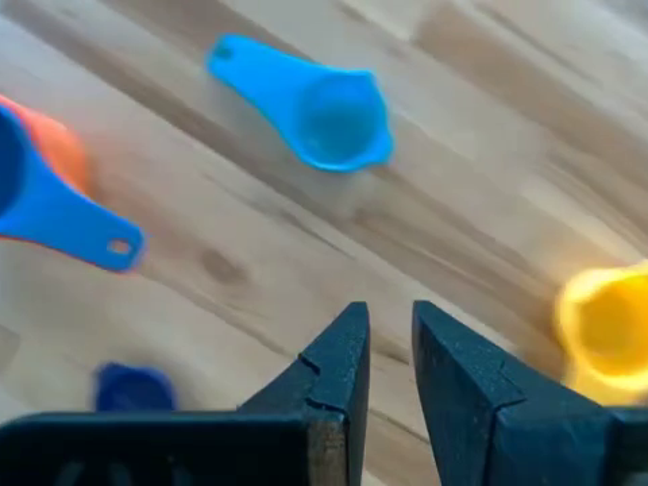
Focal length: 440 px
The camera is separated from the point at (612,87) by 28.0 centimetres.
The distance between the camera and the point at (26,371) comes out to 31.9 centimetres.
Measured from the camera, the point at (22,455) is 3.7 centimetres away.
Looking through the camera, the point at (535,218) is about 28.8 centimetres away.
